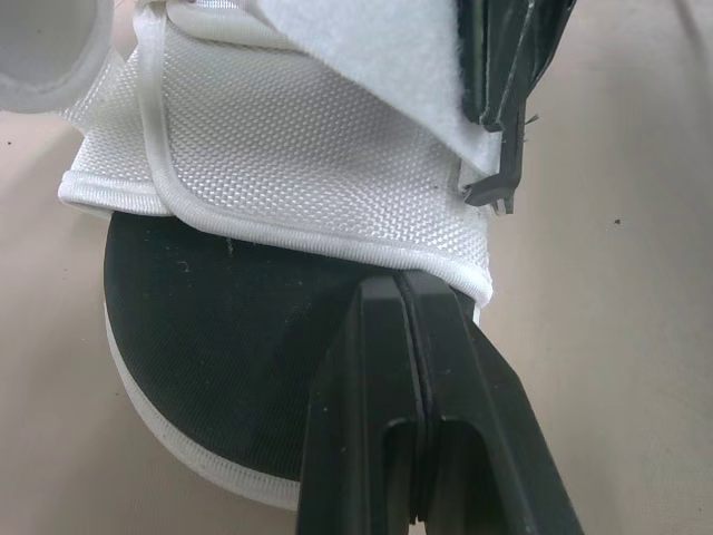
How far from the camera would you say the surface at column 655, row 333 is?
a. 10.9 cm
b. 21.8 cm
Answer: a.
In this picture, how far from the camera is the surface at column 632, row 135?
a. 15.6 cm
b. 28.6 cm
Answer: a.
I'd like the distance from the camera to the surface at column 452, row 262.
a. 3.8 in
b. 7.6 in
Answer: a.
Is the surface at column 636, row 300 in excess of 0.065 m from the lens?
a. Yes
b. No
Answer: a.
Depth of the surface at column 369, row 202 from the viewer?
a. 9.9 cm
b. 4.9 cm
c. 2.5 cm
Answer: a.
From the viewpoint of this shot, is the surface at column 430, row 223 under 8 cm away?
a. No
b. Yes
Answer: a.
